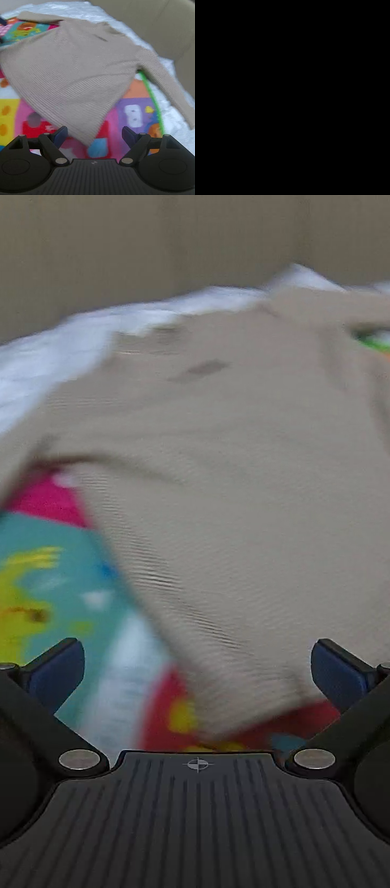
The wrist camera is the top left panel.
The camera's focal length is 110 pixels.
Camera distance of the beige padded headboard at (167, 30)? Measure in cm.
31.9

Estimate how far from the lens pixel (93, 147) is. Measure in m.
0.165

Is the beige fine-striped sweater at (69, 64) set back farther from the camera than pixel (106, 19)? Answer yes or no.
No.

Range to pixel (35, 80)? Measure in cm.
20.0

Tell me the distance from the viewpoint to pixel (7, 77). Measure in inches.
7.4

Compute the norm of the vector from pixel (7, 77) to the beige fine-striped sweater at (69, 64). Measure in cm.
14.7

